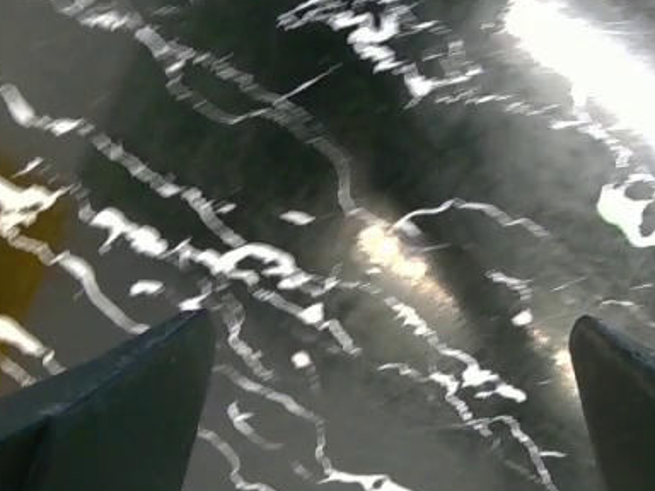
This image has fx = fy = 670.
Prompt: Quick one: depth of the spot at (154, 7) in cm? Reply in plain English.
Response: The distance between the lens and the spot at (154, 7) is 24.2 cm.

Prompt: What's the distance from my viewpoint to the spot at (645, 154) in cm? Reply in plain English.
Response: Measured from the camera, the spot at (645, 154) is 22.8 cm away.

Prompt: So how far away from us is the spot at (538, 120) in this picture in cm? Reply in plain English.
Response: In this image, the depth of the spot at (538, 120) is roughly 23.1 cm.

Prompt: how far away is the spot at (497, 116) from the camera in this shot
Measure in cm. Reply in plain English.
Response: The camera sees the spot at (497, 116) at a depth of 23.3 cm.

Prompt: Checking: how far is the spot at (553, 149) from my camera right now in cm? Reply in plain English.
Response: By my estimate, the spot at (553, 149) is 23.3 cm from the camera.

